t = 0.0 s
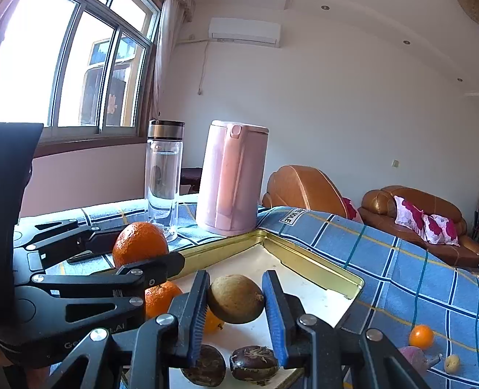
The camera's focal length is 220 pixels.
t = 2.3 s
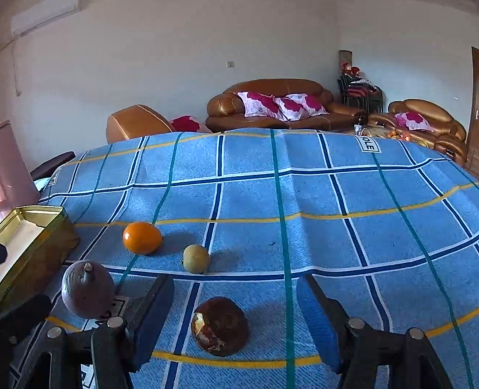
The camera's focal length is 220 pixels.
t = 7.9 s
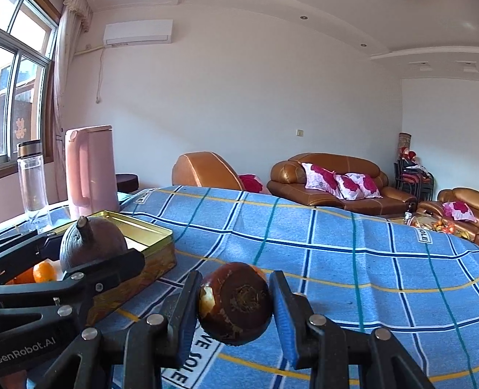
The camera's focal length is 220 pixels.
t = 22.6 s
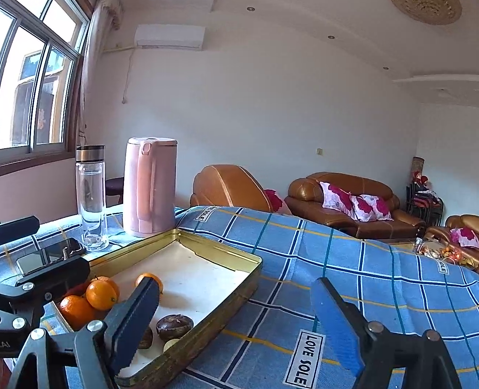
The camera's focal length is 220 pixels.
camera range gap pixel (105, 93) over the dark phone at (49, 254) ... 1.743 meters
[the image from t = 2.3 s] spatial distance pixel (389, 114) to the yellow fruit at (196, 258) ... 3.539 meters
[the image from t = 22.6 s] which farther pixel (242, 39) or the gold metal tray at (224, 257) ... pixel (242, 39)
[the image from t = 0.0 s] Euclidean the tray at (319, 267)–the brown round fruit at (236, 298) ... 0.241 meters
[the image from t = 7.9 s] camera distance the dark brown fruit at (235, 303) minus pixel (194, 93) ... -2.264 meters
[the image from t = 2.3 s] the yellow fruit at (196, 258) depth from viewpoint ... 0.184 meters
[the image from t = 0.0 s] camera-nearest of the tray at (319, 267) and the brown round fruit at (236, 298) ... the brown round fruit
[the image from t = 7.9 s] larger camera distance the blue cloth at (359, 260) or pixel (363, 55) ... pixel (363, 55)
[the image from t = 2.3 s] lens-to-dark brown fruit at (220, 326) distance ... 0.119 meters
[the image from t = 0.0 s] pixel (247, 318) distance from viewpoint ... 0.095 meters
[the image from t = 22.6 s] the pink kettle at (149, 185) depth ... 0.416 meters
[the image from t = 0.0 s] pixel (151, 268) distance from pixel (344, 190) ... 2.700 meters
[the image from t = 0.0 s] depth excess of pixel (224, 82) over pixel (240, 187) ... 1.883 meters
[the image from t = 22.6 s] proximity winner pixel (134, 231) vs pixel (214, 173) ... pixel (134, 231)
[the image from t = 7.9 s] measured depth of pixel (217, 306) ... 0.086 meters
